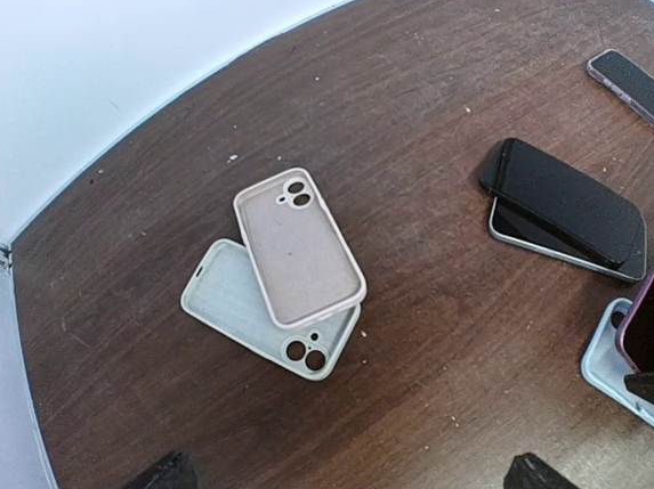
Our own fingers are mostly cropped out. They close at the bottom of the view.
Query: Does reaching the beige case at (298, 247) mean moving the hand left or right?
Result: The beige case at (298, 247) is positioned to the gripper's left.
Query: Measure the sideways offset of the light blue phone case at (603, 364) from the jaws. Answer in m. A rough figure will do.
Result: The lateral move that lines the hand up with the light blue phone case at (603, 364) is 0.20 m to the right.
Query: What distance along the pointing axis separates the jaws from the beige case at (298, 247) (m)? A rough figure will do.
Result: For the fingertips to be even with the beige case at (298, 247), the arm must advance 0.23 m.
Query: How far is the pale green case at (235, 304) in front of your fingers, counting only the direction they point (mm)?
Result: The approach depth from the fingertips to the pale green case at (235, 304) is about 217 mm.
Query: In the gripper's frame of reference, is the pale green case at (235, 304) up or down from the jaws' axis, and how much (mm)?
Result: The TCP, moving up or down in the gripper's own frame to center on the pale green case at (235, 304), needs to go 62 mm down.
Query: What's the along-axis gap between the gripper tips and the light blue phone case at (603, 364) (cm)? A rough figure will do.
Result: Along the tool axis, the light blue phone case at (603, 364) sits beyond the tool tip by 14 cm.
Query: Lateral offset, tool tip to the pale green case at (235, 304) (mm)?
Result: Measured left/right from the fingertips, the pale green case at (235, 304) sits 99 mm to the left.
